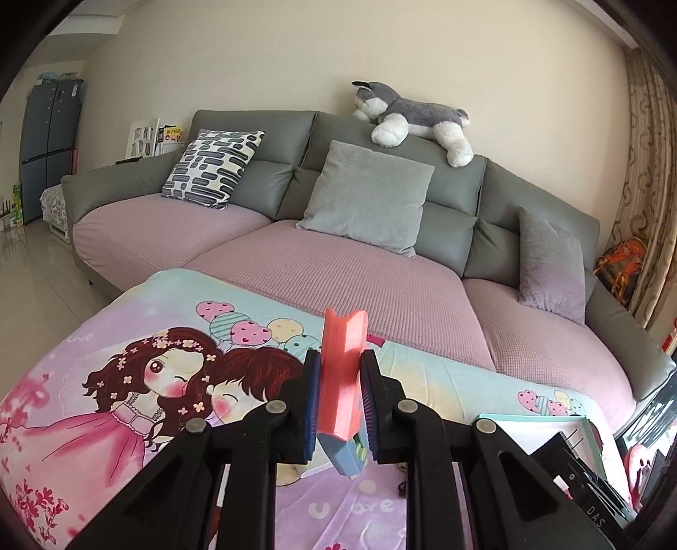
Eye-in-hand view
From the lens, point (149,187) is about 982 mm away.
Of the pink toy located at (341,377) and point (229,427), the one nearer the lens is point (229,427).
Measured from the camera, point (384,89) is 922 mm away.
Seen from the camera, point (268,380) lies at a depth of 320 mm.
